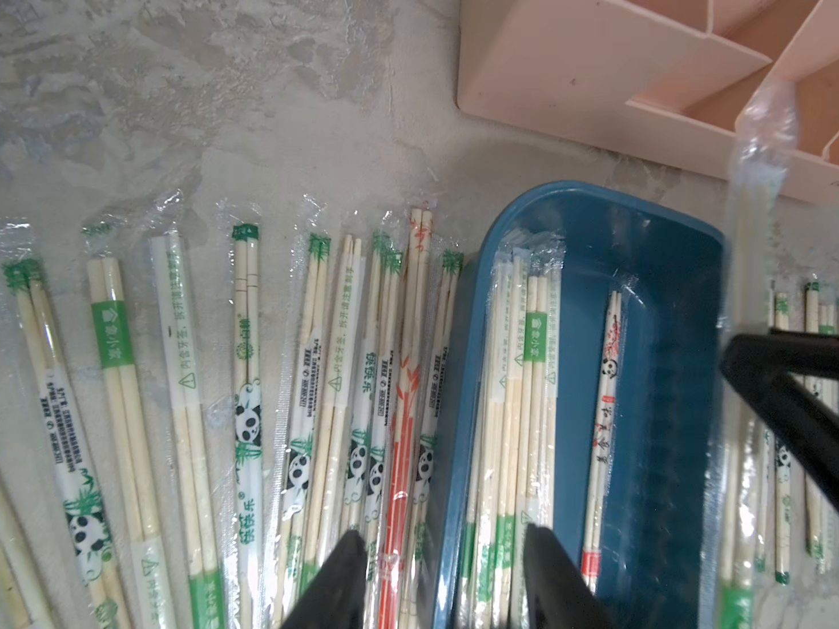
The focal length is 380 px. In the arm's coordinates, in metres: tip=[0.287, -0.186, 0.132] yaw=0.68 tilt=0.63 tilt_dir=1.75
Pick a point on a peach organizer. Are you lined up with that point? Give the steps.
Peach organizer: pixel (635, 77)
Where the gripper would land if lowered straight down: (383, 453)
Gap right in the image ≈ 0.109 m
Gap up in the image ≈ 0.169 m
Image right, in the arm's axes = (cos(yaw), sin(yaw)) = (cos(0.68), sin(0.68)) = (0.778, 0.629)
Image up, in the arm's axes = (-sin(yaw), cos(yaw)) = (-0.629, 0.778)
Move = gap right * image right + gap up * image up = 0.109 * (0.778, 0.629) + 0.169 * (-0.629, 0.778) = (-0.021, 0.200) m
Goal = tip + move = (0.287, -0.186) + (-0.021, 0.200) = (0.266, 0.014) m
Length of the move = sqrt((-0.021)^2 + 0.200^2) = 0.201 m
Lined up (within 0.02 m)? 0.201 >= 0.02, so no
